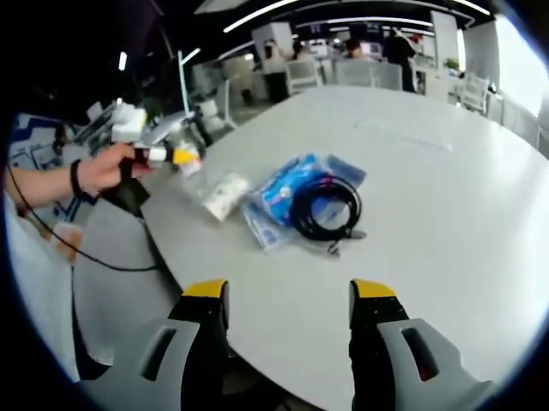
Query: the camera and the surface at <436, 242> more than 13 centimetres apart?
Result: Yep
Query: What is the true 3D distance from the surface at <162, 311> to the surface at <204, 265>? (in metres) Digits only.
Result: 0.123
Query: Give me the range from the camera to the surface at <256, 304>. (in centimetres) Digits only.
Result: 20.4
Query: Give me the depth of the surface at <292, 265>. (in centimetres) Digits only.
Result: 23.4
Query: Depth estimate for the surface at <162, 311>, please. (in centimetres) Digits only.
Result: 21.6
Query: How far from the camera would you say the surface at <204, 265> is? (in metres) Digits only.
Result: 0.264
